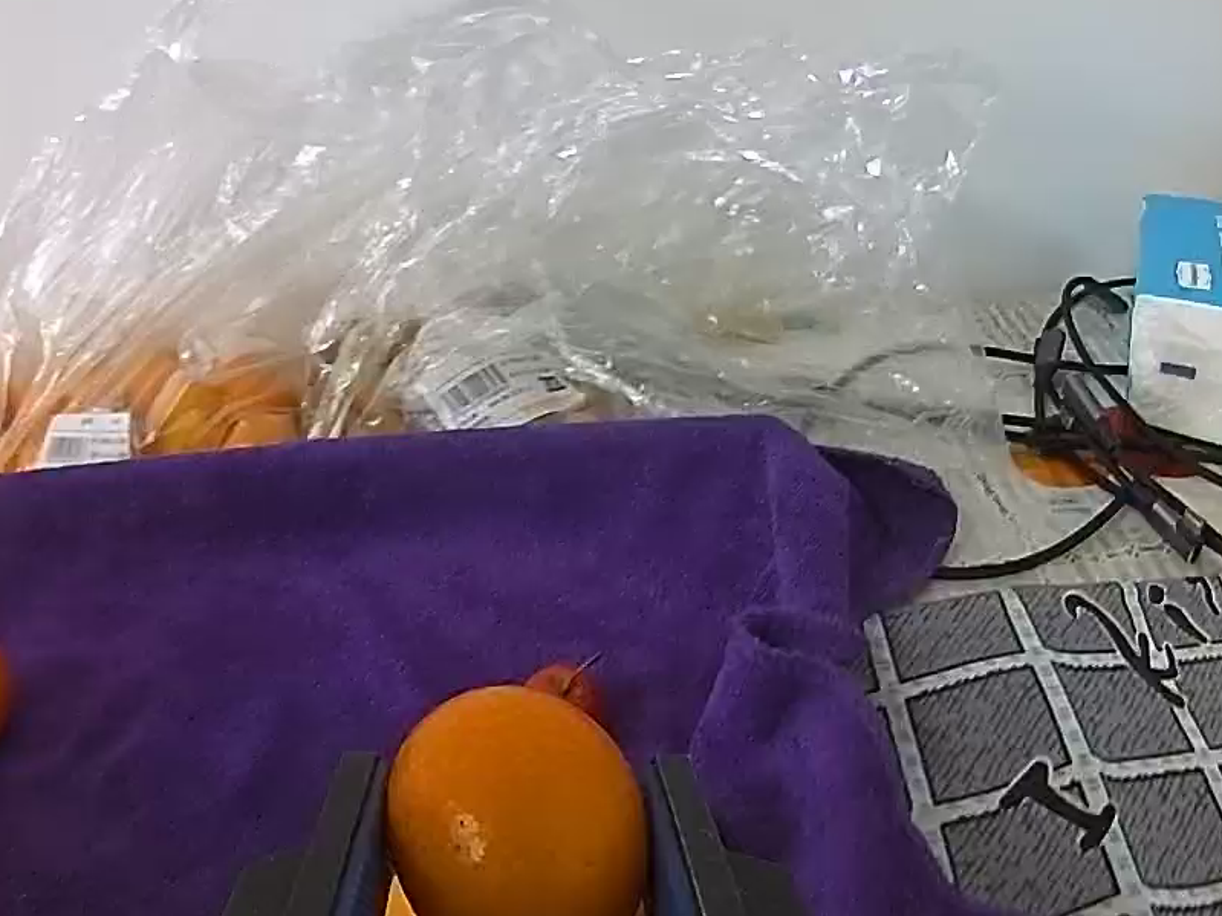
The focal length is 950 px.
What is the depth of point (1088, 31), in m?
0.34
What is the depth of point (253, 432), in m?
0.36
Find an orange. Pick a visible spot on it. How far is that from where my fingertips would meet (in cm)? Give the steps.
Where the fingertips would meet: pixel (524, 801), depth ≈ 12.9 cm
Orange: pixel (517, 841), depth ≈ 9.7 cm
Forward = object depth - fingertip depth = 9.7 - 12.9 = -3.2 cm
Right of the fingertips ≈ -0.1 cm
Down from the fingertips ≈ -0.5 cm
Distance = √(forward² + right² + down²) = √((-3.2)² + (-0.1)² + (-0.5)²) = 3.2 cm
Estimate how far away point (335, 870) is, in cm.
8.8
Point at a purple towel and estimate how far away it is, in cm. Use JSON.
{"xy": [230, 621], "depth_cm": 29.6}
